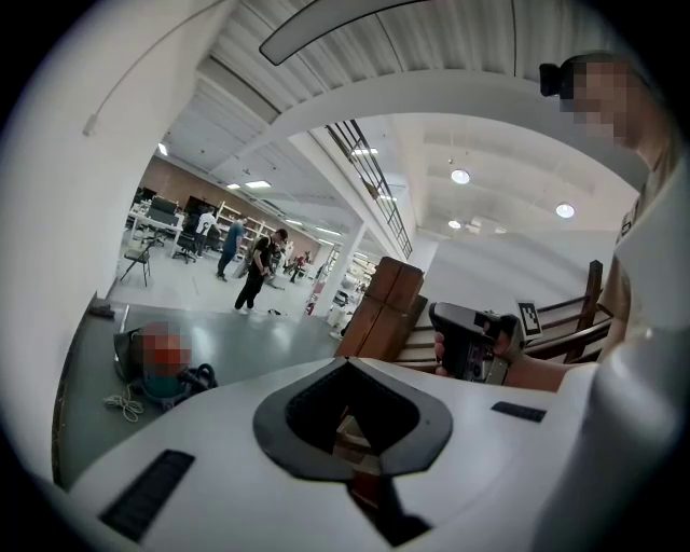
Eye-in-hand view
[request] How far is point [231, 361] from me, looking through this camera, in feet?
[reply] Approximately 4.1 ft
[request] What distance is point [454, 260] from the camera at, in feet?
[reply] Approximately 5.5 ft
[request] Distance between point [287, 179] and point [372, 306] please
(Unit: feet)
[reply] Approximately 13.3 ft
[request] closest to cam between point [400, 193] and point [242, 151]?
[reply] Point [242, 151]
[request] Less than 1 ft from the camera: is that where point [372, 306] is?
[reply] No
[request] How far is it from point [454, 260] over to point [315, 344], in feet?
[reply] Approximately 7.2 ft
[request] Which one is more in the foreground, point [287, 179] or point [315, 344]?
[reply] Point [315, 344]
